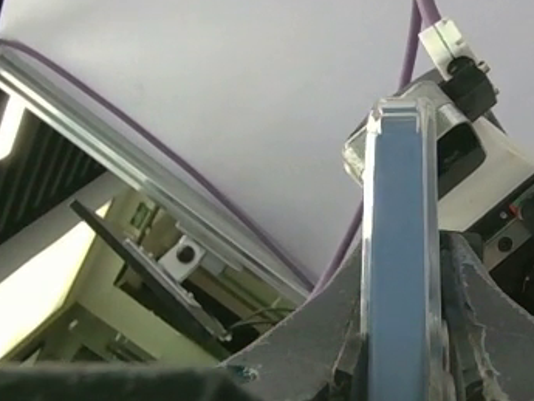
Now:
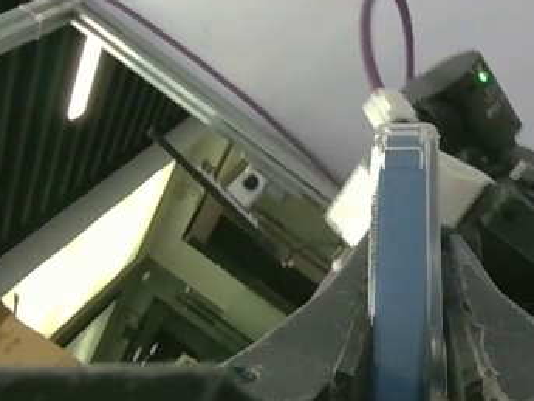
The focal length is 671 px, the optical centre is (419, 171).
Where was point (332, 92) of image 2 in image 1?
[279, 155]
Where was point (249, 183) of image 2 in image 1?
[184, 255]
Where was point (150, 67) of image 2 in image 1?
[74, 126]
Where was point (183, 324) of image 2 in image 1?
hidden
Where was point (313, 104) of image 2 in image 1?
[257, 170]
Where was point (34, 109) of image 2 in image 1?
out of view
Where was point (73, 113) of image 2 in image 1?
out of view
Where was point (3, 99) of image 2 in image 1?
out of view
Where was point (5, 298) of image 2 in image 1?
out of view
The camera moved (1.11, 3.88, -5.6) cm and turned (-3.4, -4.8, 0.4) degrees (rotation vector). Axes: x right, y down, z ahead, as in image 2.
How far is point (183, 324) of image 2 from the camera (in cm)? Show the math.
Same point in image 1: hidden, so can't triangulate
Estimated depth ≈ 441.8 cm
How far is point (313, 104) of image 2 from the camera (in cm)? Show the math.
Same point in image 1: (257, 170)
Lens distortion: small
With the camera's turn undone = (257, 170) rotated by (3.4, 4.8, -0.4) degrees = (315, 131)
Shift in y = 131 − 104 = 27 px
Pixels from centre = 131 − 171 = -40 px
Depth = (focal length × move down − pixels from centre × move ahead) ÷ shift = (671 × 3.88 − (-40) × (-5.6)) ÷ 27 = (2603.48 − 224) ÷ 27 = 2379.48 ÷ 27 = 88.1 cm
